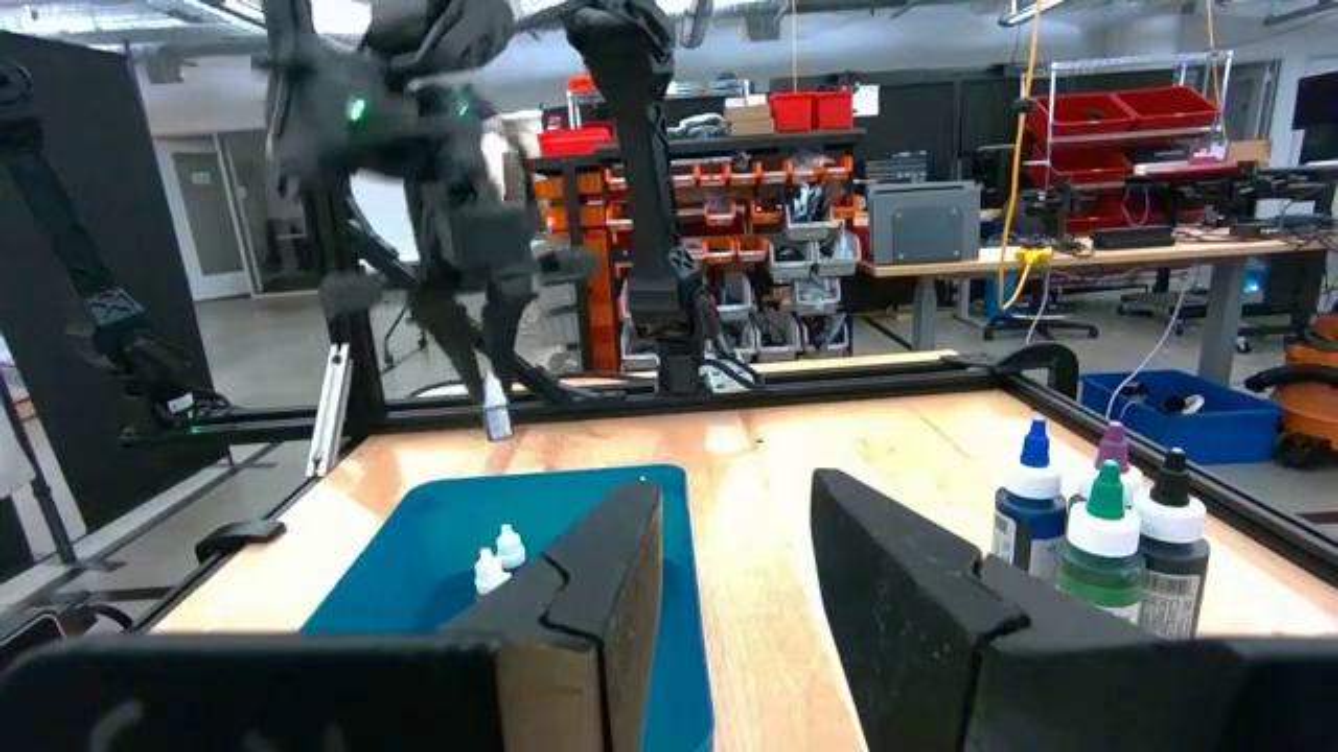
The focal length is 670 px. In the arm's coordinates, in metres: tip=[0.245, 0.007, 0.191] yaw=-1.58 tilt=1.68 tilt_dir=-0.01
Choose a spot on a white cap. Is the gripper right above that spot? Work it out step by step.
White cap: at (509, 539)
Spot straight below the gripper: below the image
Offset right in the image: about -0.136 m
Offset up in the image: about 0.303 m
Image right, in the arm's axes = (cos(yaw), sin(yaw)) = (cos(-1.58), sin(-1.58)) = (-0.009, -1.000)
Image up, in the arm's axes = (-sin(yaw), cos(yaw)) = (1.000, -0.009)
Move = offset right * image right + offset up * image up = -0.136 * (-0.009, -1.000) + 0.303 * (1.000, -0.009) = (0.304, 0.133) m
Target = tip + move = (0.245, 0.007) + (0.304, 0.133) = (0.549, 0.140) m
Length of the move = sqrt(0.304^2 + 0.133^2) = 0.332 m
Lined up (within 0.02 m)? 0.332 >= 0.02, so no
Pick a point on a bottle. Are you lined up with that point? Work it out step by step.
Bottle: at (1098, 577)
Spot straight below the gripper: below the image
Offset right in the image: about 0.168 m
Offset up in the image: about 0.164 m
Image right, in the arm's axes = (cos(yaw), sin(yaw)) = (cos(-1.58), sin(-1.58)) = (-0.009, -1.000)
Image up, in the arm's axes = (-sin(yaw), cos(yaw)) = (1.000, -0.009)
Move = offset right * image right + offset up * image up = 0.168 * (-0.009, -1.000) + 0.164 * (1.000, -0.009) = (0.162, -0.169) m
Target = tip + move = (0.245, 0.007) + (0.162, -0.169) = (0.407, -0.162) m
Length of the move = sqrt(0.162^2 + (-0.169)^2) = 0.234 m
Lined up (within 0.02 m)? 0.234 >= 0.02, so no
